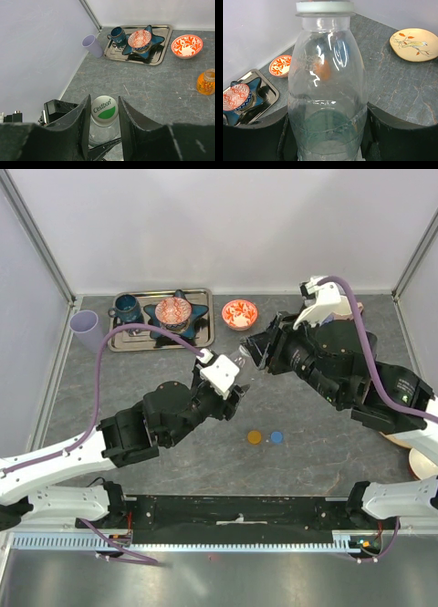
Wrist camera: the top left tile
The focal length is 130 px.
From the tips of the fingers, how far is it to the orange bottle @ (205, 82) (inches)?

16.9 in.

